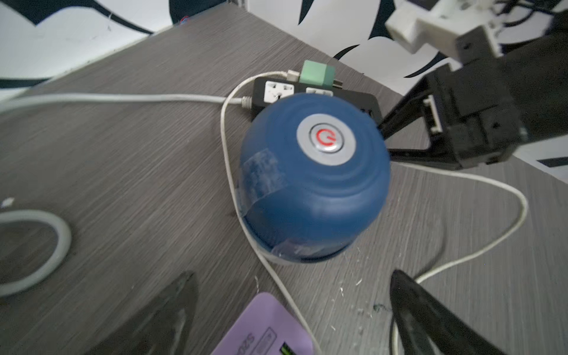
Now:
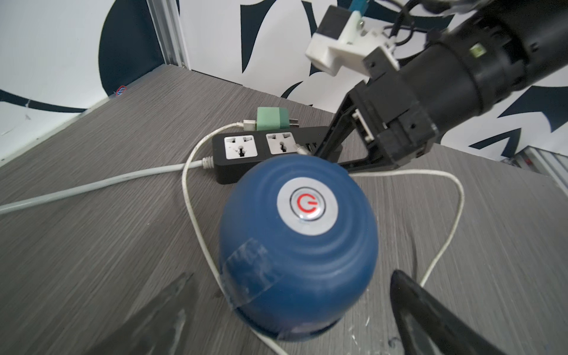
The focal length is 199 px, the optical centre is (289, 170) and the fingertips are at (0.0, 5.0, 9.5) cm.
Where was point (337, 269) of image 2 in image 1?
[338, 196]
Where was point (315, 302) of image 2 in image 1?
[310, 219]
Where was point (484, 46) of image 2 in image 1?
out of view
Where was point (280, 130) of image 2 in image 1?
[322, 87]
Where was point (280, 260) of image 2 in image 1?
[287, 173]
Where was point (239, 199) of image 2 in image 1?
[264, 119]
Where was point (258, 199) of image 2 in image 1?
[280, 121]
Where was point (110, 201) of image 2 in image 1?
[161, 114]
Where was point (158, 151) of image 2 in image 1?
[206, 82]
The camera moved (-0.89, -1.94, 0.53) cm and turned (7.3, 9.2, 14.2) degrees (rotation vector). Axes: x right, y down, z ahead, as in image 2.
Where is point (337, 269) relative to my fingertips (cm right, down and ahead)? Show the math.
Same point in image 1: (338, 196)
Lens distortion: small, but non-square pixels can throw off triangulation
Depth by eye ≈ 8.1 cm
Right of the camera ≈ 2.0 cm
Down from the camera ≈ 3.8 cm
Offset = (right, down, depth) - fingertips = (2.0, 3.8, 8.1) - (0.0, 5.0, 9.5) = (2.0, -1.2, -1.4) cm
Would closing now pinch that exact spot? maybe
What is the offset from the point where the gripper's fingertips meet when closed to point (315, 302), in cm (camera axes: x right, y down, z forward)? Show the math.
Same point in image 1: (310, 219)
Lens distortion: small
Without the rotation = (310, 219) rotated by (-7.3, -9.2, -14.2) degrees = (293, 243)
Parallax in y = 243 - 302 = -59 px
Pixels from centre = 243 - 170 = 73 px
Depth = (focal length × move down - pixels from centre × move ahead) / parallax = (199 × (-1.94) - 73 × 0.53) / (-59) = (-386.06 - 38.69) / (-59) = -424.75 / (-59) = 7.2 cm
Right of the camera ≈ 0.9 cm
Down from the camera ≈ 4.5 cm
Offset = (right, down, depth) - fingertips = (0.9, 4.5, 7.2) - (0.0, 5.0, 9.5) = (0.9, -0.5, -2.3) cm
Would closing now pinch that exact spot? maybe
